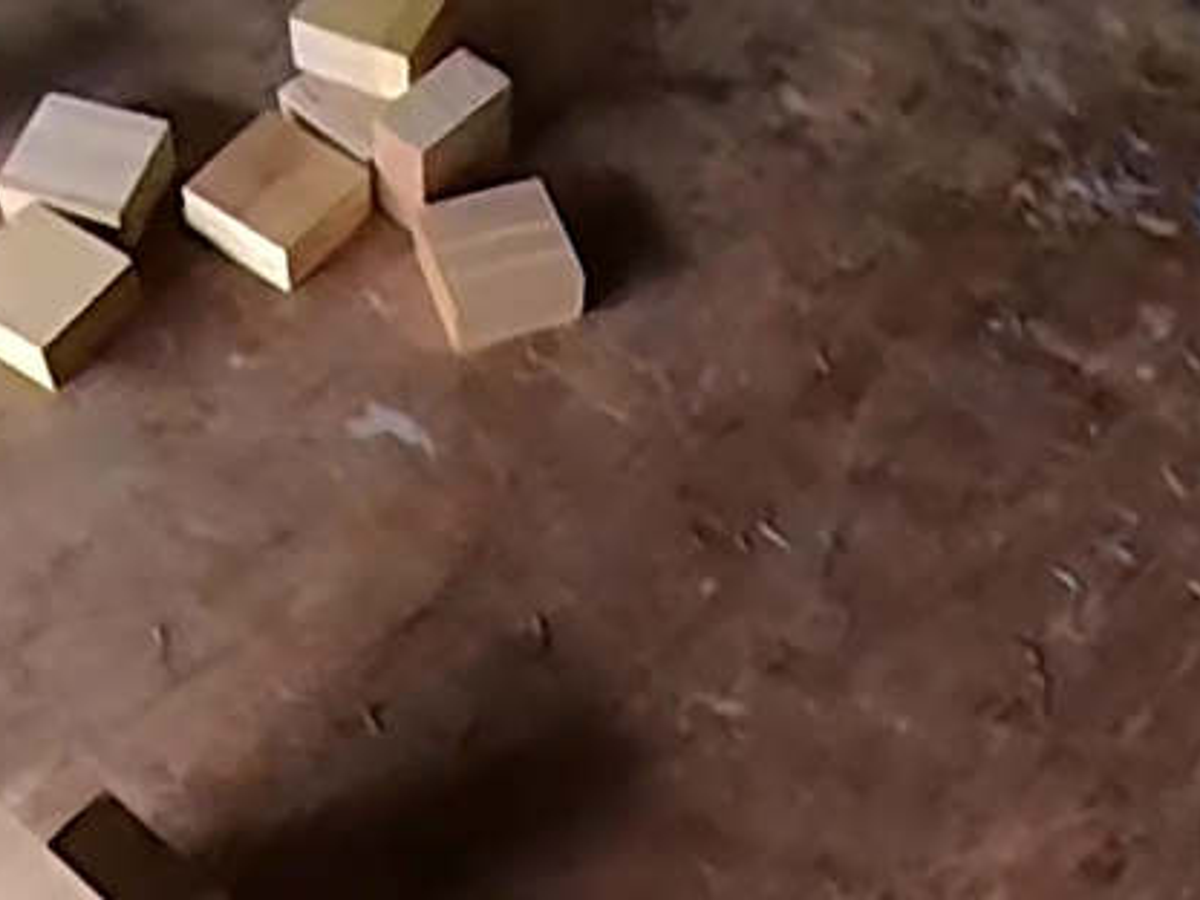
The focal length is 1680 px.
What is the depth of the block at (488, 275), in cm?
75.4
